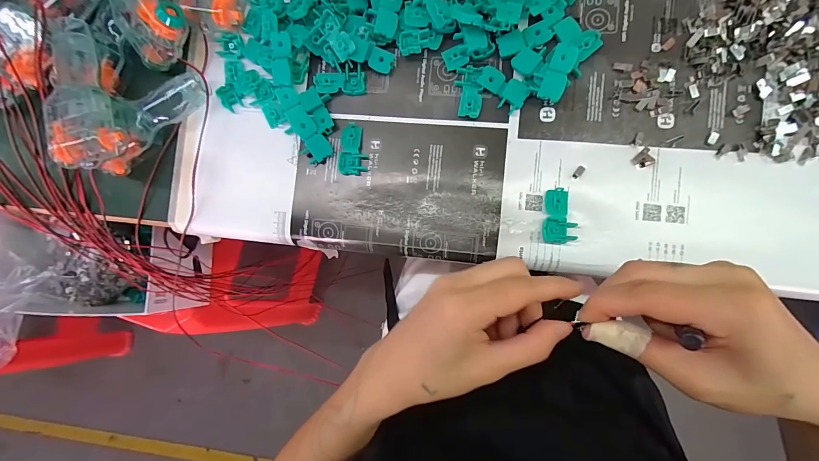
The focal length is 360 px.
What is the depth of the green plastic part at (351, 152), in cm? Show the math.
Edges: (353, 122), (350, 175)
Real span ≈ 4.6 cm
Span in pixels = √((353 - 350)² + (175 - 122)²) = 53 px
Distance from the camera = focal length × real span / span in pixels = 360 × 4.6 / 53 = 31.2 cm
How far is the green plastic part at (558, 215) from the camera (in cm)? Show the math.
Edges: (559, 187), (559, 244)
Real span ≈ 4.6 cm
Span in pixels = 244 - 187 = 57 px
Distance from the camera = focal length × real span / span in pixels = 360 × 4.6 / 57 = 29.1 cm
